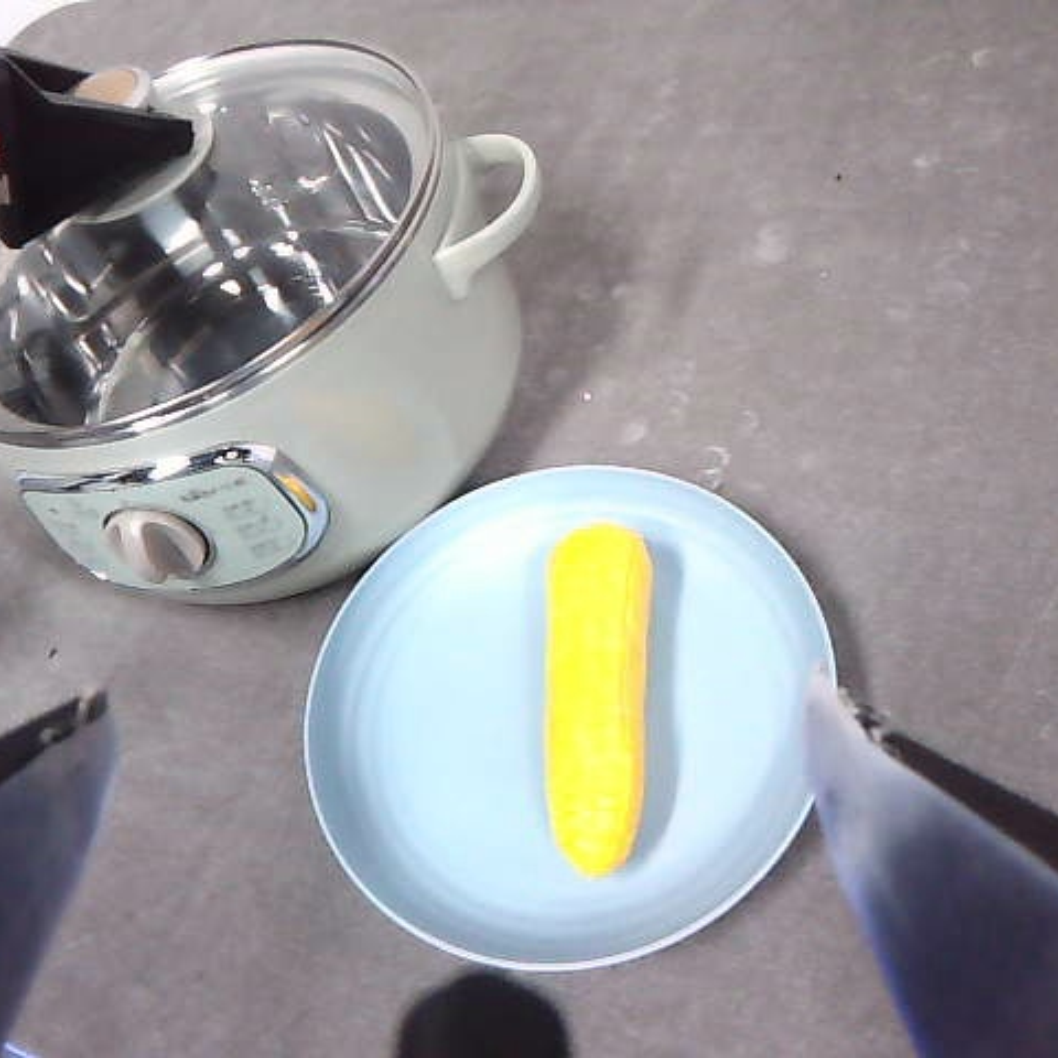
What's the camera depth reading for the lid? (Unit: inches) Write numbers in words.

Nineteen inches.

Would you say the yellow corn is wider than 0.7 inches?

Yes.

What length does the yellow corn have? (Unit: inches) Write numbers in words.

Five inches.

